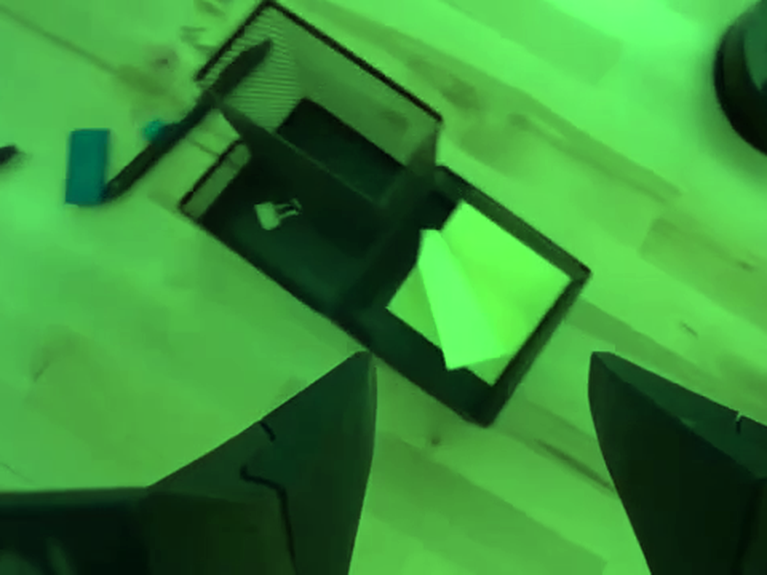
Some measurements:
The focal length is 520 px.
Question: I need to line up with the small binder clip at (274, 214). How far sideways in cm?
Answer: left 11.7 cm

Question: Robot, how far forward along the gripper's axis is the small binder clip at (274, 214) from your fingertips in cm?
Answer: 22.0 cm

